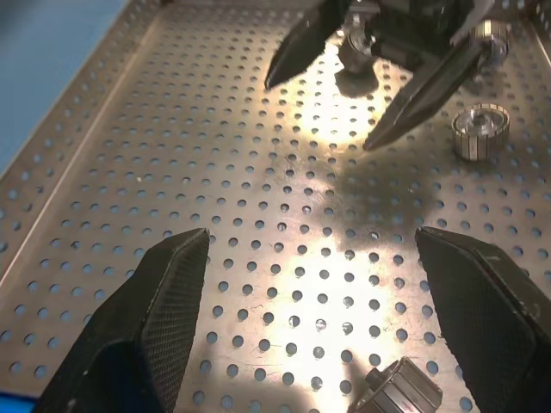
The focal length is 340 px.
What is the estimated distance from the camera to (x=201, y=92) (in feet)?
0.978

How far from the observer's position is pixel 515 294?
65mm

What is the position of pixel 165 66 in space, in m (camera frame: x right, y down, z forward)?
(-0.105, -0.134, 0.319)

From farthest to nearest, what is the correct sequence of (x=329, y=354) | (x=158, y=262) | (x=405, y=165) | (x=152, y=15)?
1. (x=152, y=15)
2. (x=405, y=165)
3. (x=329, y=354)
4. (x=158, y=262)

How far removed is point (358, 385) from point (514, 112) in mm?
239

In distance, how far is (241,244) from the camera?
0.717 feet

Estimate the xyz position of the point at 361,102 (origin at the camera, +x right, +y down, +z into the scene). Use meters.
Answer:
(0.070, -0.088, 0.283)

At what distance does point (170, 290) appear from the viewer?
7.3 cm

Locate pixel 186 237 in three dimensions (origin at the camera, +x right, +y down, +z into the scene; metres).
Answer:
(-0.024, 0.008, 0.091)

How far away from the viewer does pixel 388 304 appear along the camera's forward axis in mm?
193

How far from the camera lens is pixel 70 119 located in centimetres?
25.5

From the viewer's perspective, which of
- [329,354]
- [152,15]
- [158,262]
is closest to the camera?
[158,262]

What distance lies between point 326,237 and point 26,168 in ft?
0.666

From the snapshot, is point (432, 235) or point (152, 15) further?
point (152, 15)

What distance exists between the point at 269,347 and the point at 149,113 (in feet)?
0.701

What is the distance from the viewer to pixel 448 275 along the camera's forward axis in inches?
3.39

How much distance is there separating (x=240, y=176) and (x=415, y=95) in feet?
0.419

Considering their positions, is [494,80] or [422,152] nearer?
[422,152]

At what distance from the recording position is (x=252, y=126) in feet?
0.898

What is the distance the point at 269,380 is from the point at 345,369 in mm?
40

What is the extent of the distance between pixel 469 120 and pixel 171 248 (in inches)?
9.48

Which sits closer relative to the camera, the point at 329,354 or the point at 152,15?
the point at 329,354

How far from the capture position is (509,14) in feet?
1.097
